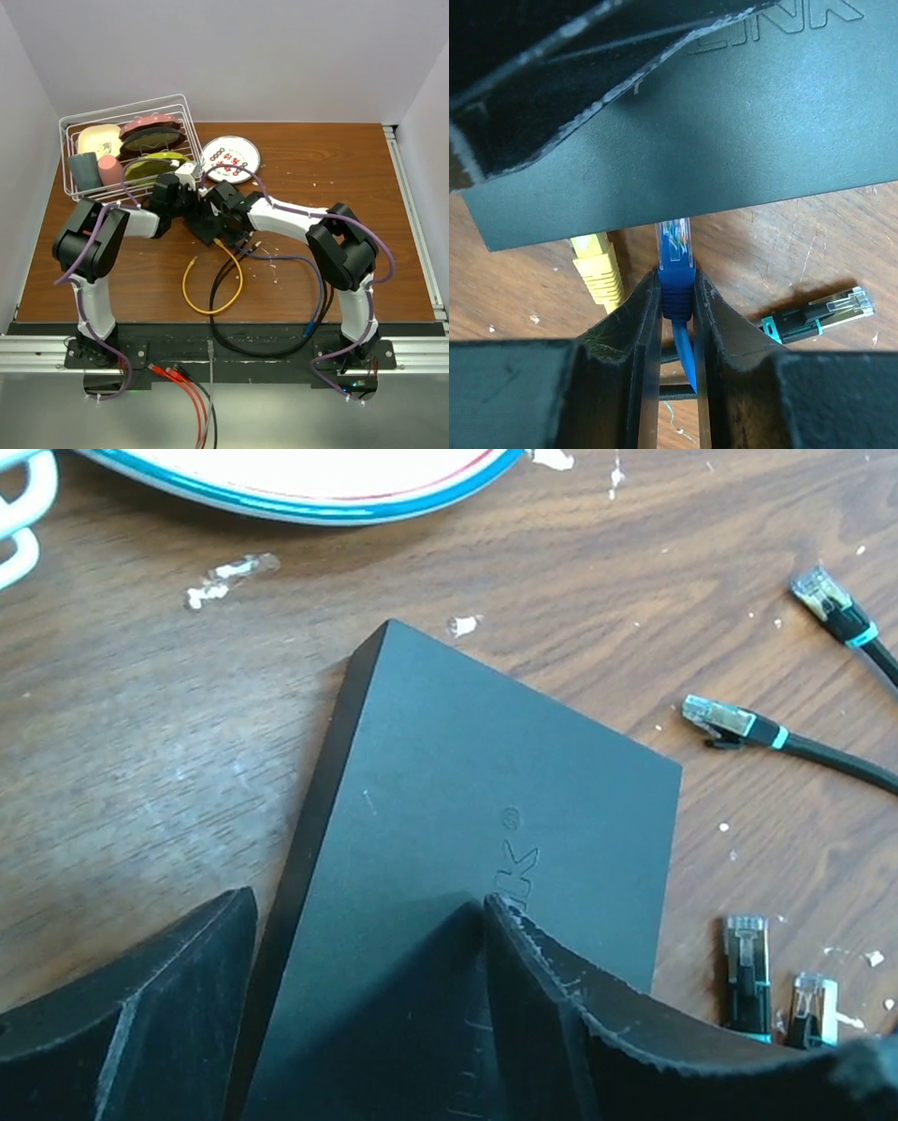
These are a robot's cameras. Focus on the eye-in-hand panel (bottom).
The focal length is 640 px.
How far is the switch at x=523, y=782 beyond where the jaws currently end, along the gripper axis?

3.1 centimetres

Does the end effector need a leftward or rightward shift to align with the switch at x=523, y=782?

Right

